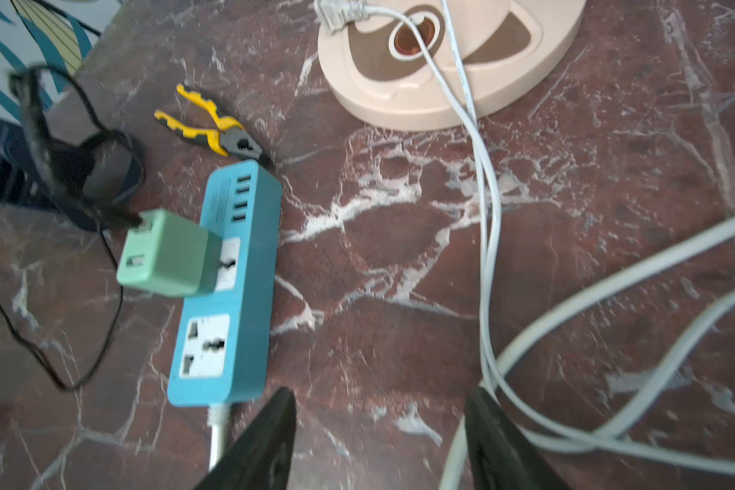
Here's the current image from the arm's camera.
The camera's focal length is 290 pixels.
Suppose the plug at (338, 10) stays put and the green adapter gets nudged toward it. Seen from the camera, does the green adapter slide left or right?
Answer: Right.
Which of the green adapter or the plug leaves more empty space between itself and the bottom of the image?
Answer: The plug.
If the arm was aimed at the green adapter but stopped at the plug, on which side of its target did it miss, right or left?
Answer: Right.
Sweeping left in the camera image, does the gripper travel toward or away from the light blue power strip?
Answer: Toward.
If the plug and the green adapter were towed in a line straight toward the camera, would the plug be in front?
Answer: No.
